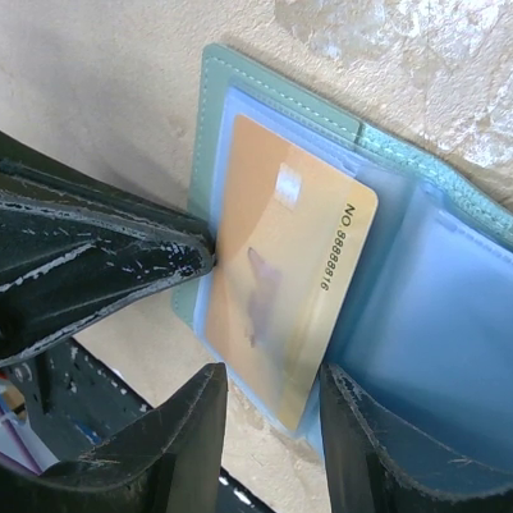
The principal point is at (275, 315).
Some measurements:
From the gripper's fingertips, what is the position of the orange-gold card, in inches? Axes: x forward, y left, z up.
[-0.4, -0.3, 1.8]
